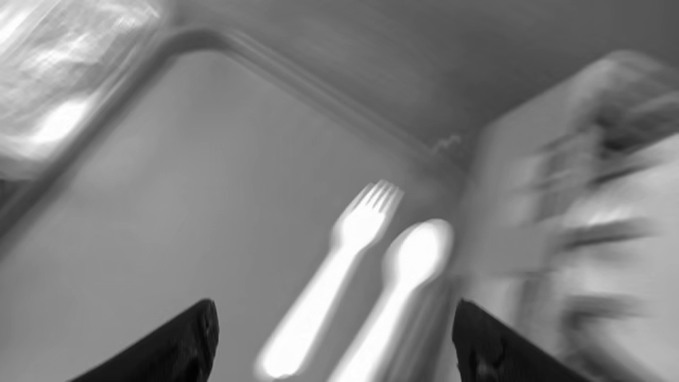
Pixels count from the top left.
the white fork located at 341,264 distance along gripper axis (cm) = 15.0
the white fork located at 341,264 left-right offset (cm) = 0.4 right
